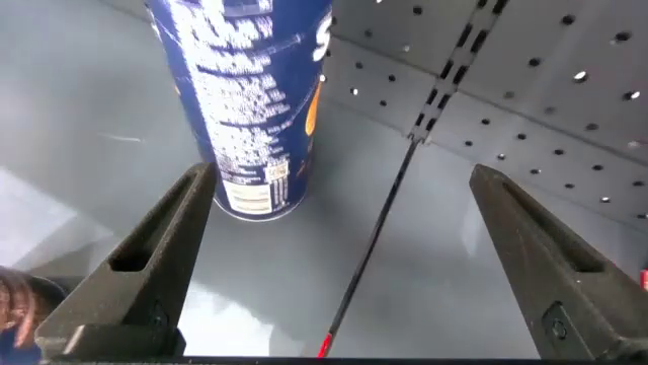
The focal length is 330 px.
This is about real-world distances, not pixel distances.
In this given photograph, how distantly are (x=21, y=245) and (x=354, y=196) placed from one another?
224 mm

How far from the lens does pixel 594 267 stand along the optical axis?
3.08 inches

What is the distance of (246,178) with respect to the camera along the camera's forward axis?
6.45 inches

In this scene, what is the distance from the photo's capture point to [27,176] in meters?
0.24

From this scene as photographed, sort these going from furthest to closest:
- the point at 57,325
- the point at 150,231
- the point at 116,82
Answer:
the point at 116,82 → the point at 150,231 → the point at 57,325

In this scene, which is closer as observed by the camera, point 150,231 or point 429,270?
point 150,231

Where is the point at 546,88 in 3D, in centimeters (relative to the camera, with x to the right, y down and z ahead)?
(12.5, -5.4, 18.5)

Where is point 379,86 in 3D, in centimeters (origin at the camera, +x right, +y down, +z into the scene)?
(3.9, -6.9, 23.5)

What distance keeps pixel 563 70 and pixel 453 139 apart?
82mm

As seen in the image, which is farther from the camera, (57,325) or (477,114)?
(477,114)

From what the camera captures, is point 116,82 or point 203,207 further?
point 116,82

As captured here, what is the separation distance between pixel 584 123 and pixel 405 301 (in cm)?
14.7

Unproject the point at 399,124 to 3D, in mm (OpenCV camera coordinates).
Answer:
(57, -45, 252)

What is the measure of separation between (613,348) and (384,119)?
0.21m

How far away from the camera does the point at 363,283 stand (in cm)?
19.4

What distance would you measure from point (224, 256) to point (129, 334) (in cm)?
13.8

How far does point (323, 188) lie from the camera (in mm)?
224

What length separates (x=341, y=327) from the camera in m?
0.18

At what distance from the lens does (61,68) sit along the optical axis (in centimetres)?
30.0

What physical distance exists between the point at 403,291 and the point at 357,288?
0.03 metres

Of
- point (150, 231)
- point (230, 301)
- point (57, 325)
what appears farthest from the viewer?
point (230, 301)

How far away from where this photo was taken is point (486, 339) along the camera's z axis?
0.603 ft

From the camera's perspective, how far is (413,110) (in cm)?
23.8
